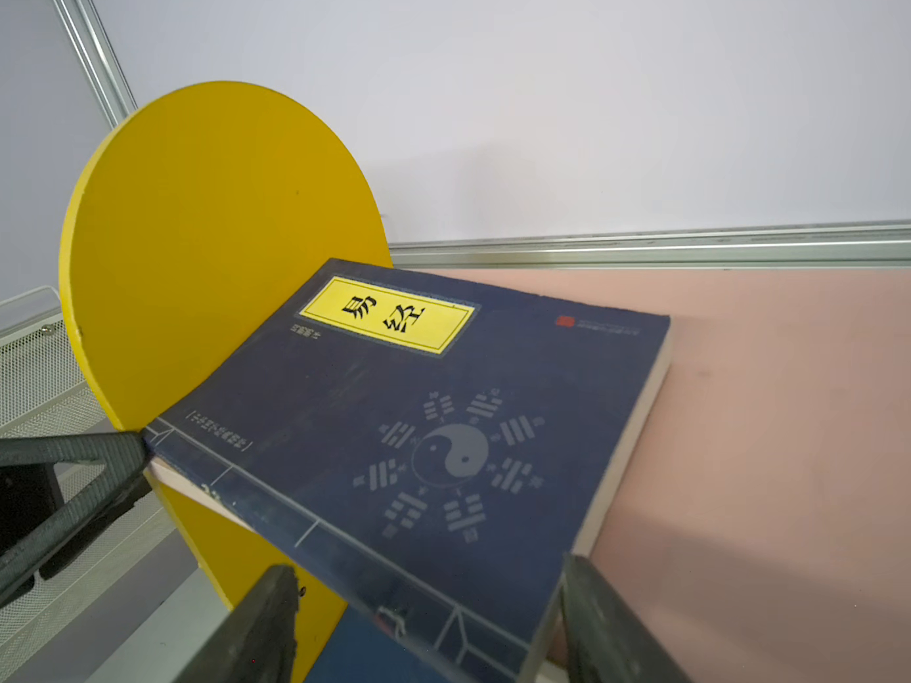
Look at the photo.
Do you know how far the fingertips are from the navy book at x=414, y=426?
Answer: 0.061 m
